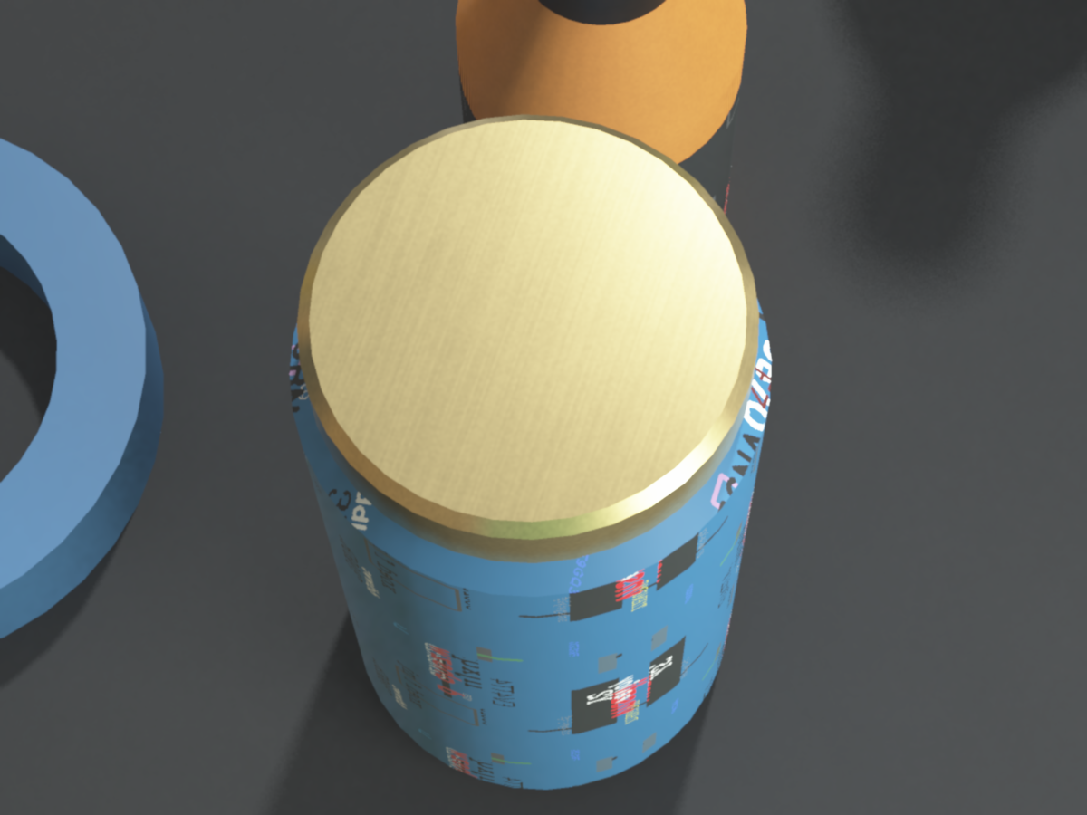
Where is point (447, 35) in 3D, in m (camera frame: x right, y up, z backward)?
(-0.021, 0.082, -0.575)

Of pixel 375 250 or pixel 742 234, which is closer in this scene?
pixel 375 250

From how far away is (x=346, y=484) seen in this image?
39.3 cm

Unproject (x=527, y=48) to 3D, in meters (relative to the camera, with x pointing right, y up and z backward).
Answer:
(-0.003, 0.063, -0.458)

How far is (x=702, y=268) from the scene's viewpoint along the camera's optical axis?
38.7 centimetres

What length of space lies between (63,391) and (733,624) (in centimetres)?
14.2

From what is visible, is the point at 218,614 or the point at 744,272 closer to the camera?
the point at 744,272

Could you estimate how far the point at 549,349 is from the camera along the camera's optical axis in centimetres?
38.2

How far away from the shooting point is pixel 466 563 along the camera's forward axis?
389 mm

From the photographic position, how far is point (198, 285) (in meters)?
0.55

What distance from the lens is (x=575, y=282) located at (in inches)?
15.21

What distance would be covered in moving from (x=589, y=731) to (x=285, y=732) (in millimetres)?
77

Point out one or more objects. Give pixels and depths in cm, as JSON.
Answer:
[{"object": "jar", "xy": [533, 440], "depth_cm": 37.7}]

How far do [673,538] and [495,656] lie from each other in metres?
0.04

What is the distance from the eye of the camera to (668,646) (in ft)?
1.45

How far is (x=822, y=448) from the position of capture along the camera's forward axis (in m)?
0.54

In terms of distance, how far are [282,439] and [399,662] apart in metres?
0.10
